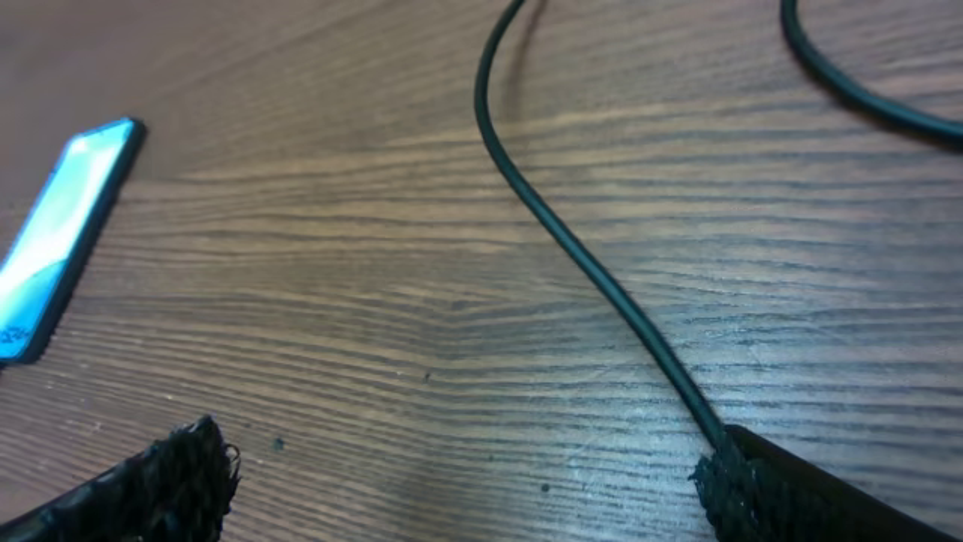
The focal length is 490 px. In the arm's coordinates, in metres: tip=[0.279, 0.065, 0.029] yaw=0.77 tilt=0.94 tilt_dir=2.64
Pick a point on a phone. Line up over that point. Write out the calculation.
Phone: at (51, 247)
Where the gripper would land: (537, 464)
Offset right in the image ≈ -0.288 m
Offset up in the image ≈ 0.121 m
Image right, in the arm's axes = (cos(yaw), sin(yaw)) = (cos(0.77), sin(0.77)) = (0.718, 0.696)
Image up, in the arm's axes = (-sin(yaw), cos(yaw)) = (-0.696, 0.718)
Move = offset right × image right + offset up × image up = -0.288 × (0.718, 0.696) + 0.121 × (-0.696, 0.718) = (-0.291, -0.114) m
Goal = tip + move = (0.279, 0.065) + (-0.291, -0.114) = (-0.012, -0.049) m
Length of the move = √((-0.291)² + (-0.114)²) = 0.313 m
Lined up before moving (within 0.02 m)? 0.313 ≥ 0.02, so no
